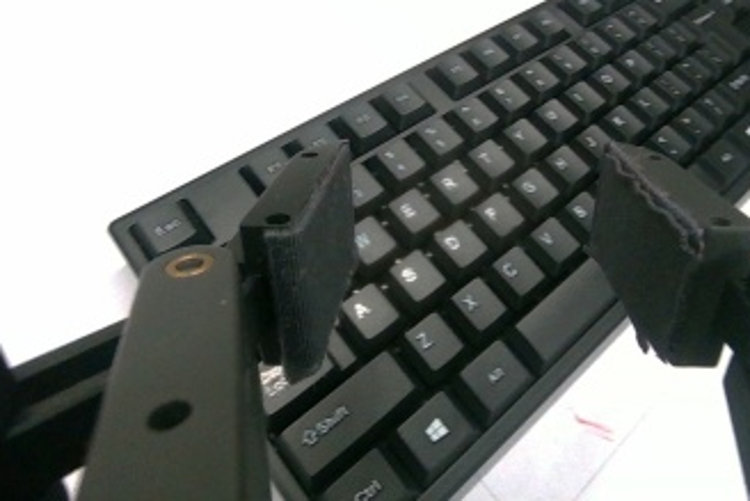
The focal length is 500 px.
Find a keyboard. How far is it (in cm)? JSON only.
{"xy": [689, 58], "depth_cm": 23.3}
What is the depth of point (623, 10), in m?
0.242
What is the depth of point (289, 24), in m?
0.233
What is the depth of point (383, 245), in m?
0.160
